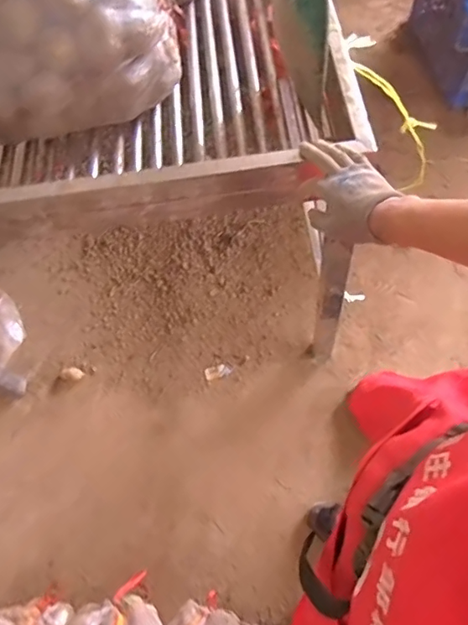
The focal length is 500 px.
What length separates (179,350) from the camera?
61.71 inches

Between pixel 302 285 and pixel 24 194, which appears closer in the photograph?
pixel 24 194

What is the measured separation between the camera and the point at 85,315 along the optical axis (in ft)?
5.375

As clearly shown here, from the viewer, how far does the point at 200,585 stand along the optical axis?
1.366 meters

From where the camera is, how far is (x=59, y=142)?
0.810 m

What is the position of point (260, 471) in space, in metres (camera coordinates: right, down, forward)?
(0.078, 0.439, 1.443)

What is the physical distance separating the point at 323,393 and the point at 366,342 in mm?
204

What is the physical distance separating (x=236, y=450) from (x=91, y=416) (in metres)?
0.433

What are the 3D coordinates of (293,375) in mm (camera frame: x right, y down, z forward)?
(181, 184, 1511)

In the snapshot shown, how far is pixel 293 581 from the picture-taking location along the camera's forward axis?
135.9cm

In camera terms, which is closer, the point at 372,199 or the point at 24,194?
the point at 372,199

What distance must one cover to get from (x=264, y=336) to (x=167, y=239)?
0.469 meters

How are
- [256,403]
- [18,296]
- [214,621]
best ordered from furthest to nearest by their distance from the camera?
[18,296] → [256,403] → [214,621]

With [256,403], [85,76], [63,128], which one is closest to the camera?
[85,76]

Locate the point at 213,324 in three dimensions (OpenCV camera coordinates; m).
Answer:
(-0.061, 0.032, 1.580)

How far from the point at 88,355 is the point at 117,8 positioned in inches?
44.39

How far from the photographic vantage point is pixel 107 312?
163.2 cm

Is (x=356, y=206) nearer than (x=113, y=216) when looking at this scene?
Yes

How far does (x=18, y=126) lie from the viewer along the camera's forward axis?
73.1cm

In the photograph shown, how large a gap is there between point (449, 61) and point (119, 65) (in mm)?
1372

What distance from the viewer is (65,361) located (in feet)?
5.235

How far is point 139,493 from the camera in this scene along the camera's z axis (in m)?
1.439

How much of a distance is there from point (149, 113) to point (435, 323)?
3.733 ft
